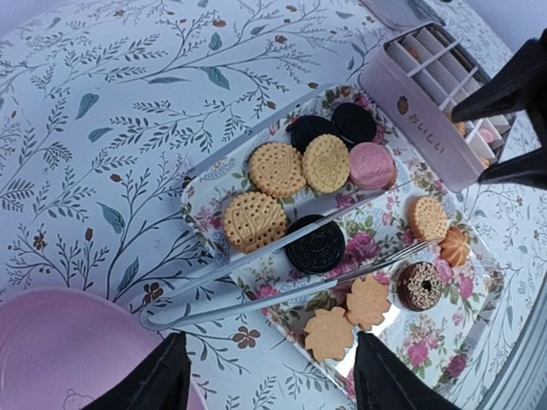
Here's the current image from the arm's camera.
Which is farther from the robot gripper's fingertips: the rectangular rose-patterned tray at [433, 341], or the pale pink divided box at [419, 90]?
pale pink divided box
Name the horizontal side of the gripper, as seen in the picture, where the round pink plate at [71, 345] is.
left
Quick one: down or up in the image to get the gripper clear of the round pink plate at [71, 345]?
up
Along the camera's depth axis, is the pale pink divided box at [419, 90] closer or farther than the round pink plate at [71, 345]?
farther
